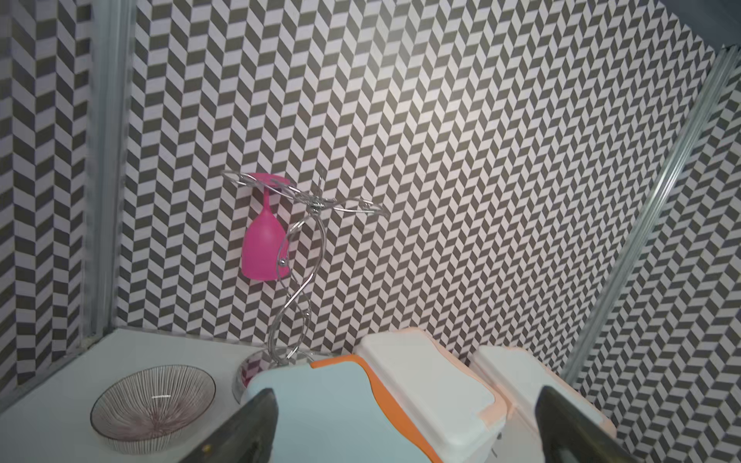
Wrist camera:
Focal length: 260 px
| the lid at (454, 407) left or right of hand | right |
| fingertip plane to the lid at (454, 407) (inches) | 6.4 |
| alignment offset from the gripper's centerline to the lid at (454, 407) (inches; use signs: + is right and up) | [3.4, -10.2] |
